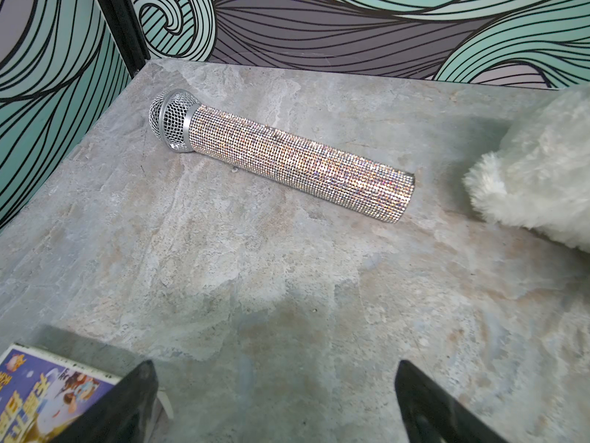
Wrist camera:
is pixel 420,220 nearer to camera compared to pixel 486,370
=> No
In this picture, how far from the camera is the rhinestone-covered microphone at 283,160?
=> ~199mm
